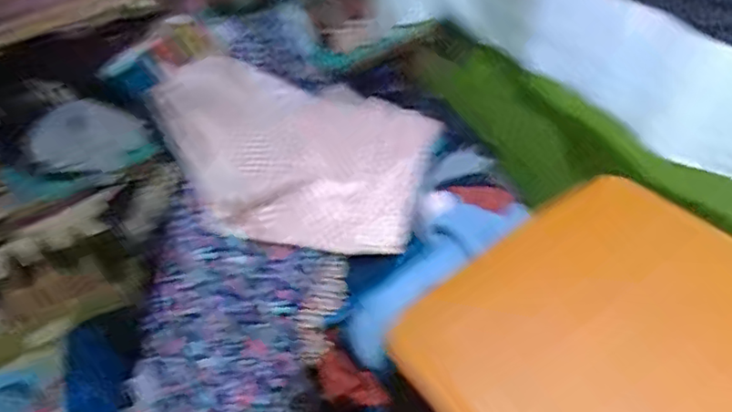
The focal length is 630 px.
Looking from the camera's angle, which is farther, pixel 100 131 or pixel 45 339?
pixel 45 339

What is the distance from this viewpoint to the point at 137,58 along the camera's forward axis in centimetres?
106.8

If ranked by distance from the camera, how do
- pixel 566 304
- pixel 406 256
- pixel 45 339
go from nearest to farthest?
pixel 566 304 → pixel 406 256 → pixel 45 339

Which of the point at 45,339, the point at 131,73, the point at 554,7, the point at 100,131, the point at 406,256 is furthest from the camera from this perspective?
the point at 554,7

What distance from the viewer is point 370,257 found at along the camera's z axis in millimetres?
1020

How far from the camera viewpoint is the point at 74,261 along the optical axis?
1.469 m

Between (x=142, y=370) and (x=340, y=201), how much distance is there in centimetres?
60.1

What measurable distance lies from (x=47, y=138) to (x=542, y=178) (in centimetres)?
111.0

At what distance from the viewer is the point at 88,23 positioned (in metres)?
1.240

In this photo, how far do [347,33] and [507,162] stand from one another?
0.523 metres

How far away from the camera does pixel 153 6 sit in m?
1.237

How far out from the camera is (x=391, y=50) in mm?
1435

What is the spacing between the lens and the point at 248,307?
1.101 m

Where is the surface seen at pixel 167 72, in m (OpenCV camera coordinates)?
(-0.355, -0.238, 1.115)

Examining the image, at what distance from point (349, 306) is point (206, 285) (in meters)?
0.291

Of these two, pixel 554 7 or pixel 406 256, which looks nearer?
pixel 406 256

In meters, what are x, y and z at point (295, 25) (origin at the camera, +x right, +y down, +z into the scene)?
(-0.141, -0.359, 1.248)

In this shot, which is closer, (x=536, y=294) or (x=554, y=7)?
(x=536, y=294)

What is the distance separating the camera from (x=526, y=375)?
30.73 inches

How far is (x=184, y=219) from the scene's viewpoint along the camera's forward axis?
114.8 centimetres

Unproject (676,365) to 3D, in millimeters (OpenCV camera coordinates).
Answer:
(374, 192, 755)

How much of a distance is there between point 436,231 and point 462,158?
178mm

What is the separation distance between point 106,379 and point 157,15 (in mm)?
797
